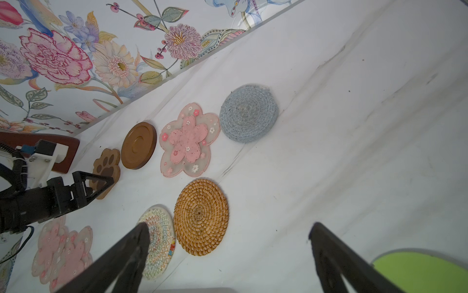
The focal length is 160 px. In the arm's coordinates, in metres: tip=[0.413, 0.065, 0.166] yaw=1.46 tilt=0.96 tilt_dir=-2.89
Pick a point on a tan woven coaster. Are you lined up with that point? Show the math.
Tan woven coaster: at (200, 211)
Where the gripper would land if it went straight down: (276, 221)
Error right in the image ≈ -0.121 m
Error up in the image ≈ 0.014 m
Image right, in the arm's axes = (cos(yaw), sin(yaw)) = (cos(1.46), sin(1.46)) = (0.111, 0.994)
Image up, in the arm's axes = (-sin(yaw), cos(yaw)) = (-0.994, 0.111)
Move = error right × image right + error up × image up = -0.121 × (0.111, 0.994) + 0.014 × (-0.994, 0.111) = (-0.027, -0.119) m
Goal = tip + move = (0.413, 0.065) + (-0.027, -0.119) = (0.386, -0.054) m
Length of the move = √((-0.027)² + (-0.119)²) = 0.122 m
Lined up (within 0.02 m)? 0.122 ≥ 0.02, so no
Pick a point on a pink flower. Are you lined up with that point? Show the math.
Pink flower: at (182, 38)
Where the gripper would land if it went straight down: (276, 221)
Error right in the image ≈ -0.170 m
Error up in the image ≈ 0.377 m
Image right, in the arm's axes = (cos(yaw), sin(yaw)) = (cos(1.46), sin(1.46)) = (0.111, 0.994)
Image up, in the arm's axes = (-sin(yaw), cos(yaw)) = (-0.994, 0.111)
Move = error right × image right + error up × image up = -0.170 × (0.111, 0.994) + 0.377 × (-0.994, 0.111) = (-0.394, -0.127) m
Goal = tip + move = (0.413, 0.065) + (-0.394, -0.127) = (0.019, -0.062) m
Length of the move = √((-0.394)² + (-0.127)²) = 0.414 m
Lined up (within 0.02 m)? 0.414 ≥ 0.02, so no
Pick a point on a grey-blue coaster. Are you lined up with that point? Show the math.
Grey-blue coaster: at (249, 108)
Where the gripper would land if it went straight down: (276, 221)
Error right in the image ≈ -0.025 m
Error up in the image ≈ 0.168 m
Image right, in the arm's axes = (cos(yaw), sin(yaw)) = (cos(1.46), sin(1.46)) = (0.111, 0.994)
Image up, in the arm's axes = (-sin(yaw), cos(yaw)) = (-0.994, 0.111)
Move = error right × image right + error up × image up = -0.025 × (0.111, 0.994) + 0.168 × (-0.994, 0.111) = (-0.170, -0.006) m
Goal = tip + move = (0.413, 0.065) + (-0.170, -0.006) = (0.243, 0.059) m
Length of the move = √((-0.170)² + (-0.006)²) = 0.170 m
Lined up (within 0.02 m)? 0.170 ≥ 0.02, so no
